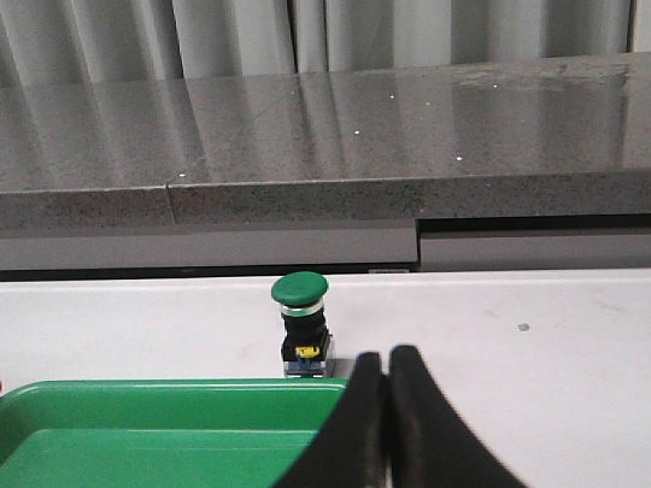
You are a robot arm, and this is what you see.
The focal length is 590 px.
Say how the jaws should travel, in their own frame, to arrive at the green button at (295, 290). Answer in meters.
left 0.062, down 0.104, forward 0.257
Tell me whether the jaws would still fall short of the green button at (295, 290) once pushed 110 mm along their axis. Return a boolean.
True
